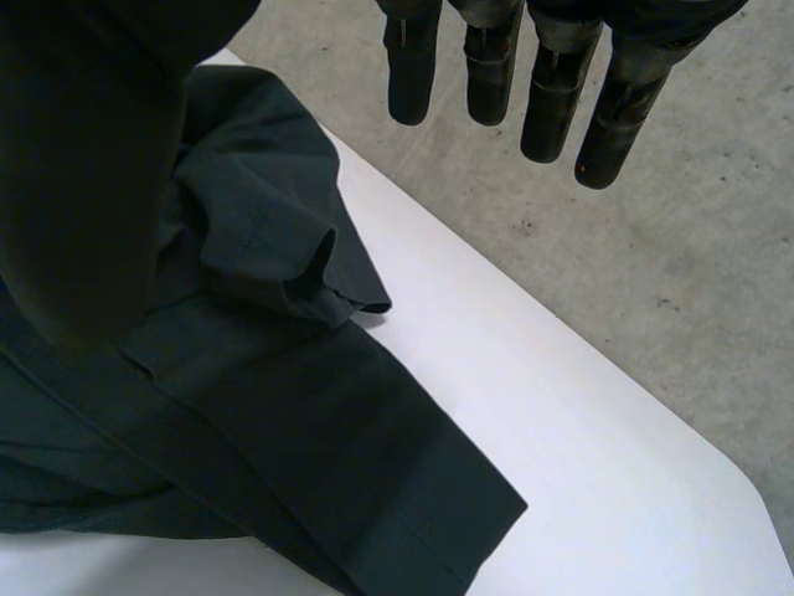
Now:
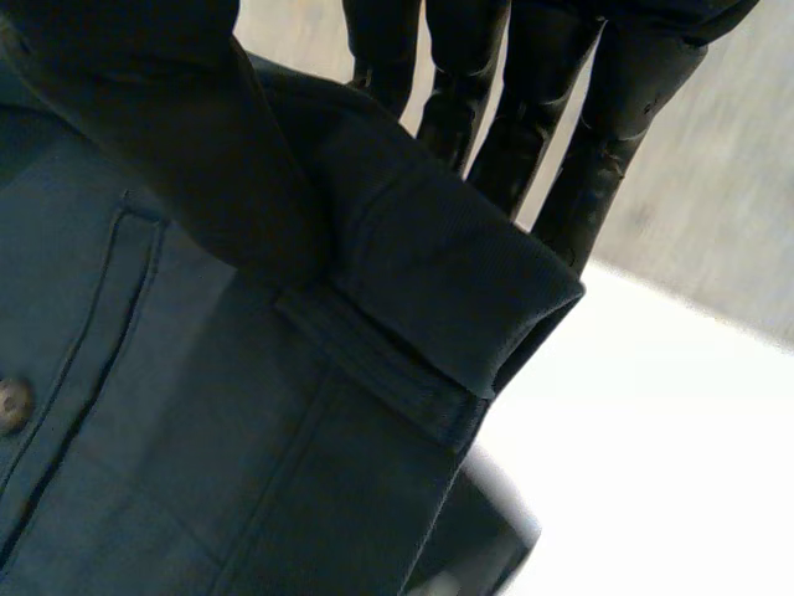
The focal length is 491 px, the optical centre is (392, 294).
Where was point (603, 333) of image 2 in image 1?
[473, 304]
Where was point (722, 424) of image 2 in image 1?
[538, 383]
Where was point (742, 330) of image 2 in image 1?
[577, 334]
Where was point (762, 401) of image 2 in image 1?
[571, 379]
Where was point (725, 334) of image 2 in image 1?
[563, 333]
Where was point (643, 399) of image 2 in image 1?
[487, 352]
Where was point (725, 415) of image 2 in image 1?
[542, 379]
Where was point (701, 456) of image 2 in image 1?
[515, 396]
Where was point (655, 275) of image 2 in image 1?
[527, 277]
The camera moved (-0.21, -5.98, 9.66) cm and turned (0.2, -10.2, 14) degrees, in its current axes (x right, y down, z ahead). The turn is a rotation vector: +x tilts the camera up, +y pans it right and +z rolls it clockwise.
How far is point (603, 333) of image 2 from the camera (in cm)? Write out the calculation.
Match in image 1: (473, 304)
Lens distortion: small
With the camera's turn undone = (473, 304) rotated by (-0.2, 10.2, -14) degrees = (566, 274)
Shift in y = 274 - 333 = -59 px
Pixels from centre = 274 - 294 = -20 px
Depth = (focal length * move down - pixels from centre * move ahead) / shift = (491 * (-5.98) - (-20) * 9.66) / (-59) = (-2936.18 - (-193.2)) / (-59) = -2742.98 / (-59) = 46.5 cm
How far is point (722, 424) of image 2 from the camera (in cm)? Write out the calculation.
Match in image 1: (538, 383)
Lens distortion: small
With the camera's turn undone = (538, 383) rotated by (-0.2, 10.2, -14) degrees = (658, 340)
Shift in y = 340 - 424 = -84 px
Pixels from centre = 340 - 294 = 46 px
Depth = (focal length * move down - pixels from centre * move ahead) / shift = (491 * (-5.98) - 46 * 9.66) / (-84) = (-2936.18 - 444.36) / (-84) = -3380.54 / (-84) = 40.2 cm
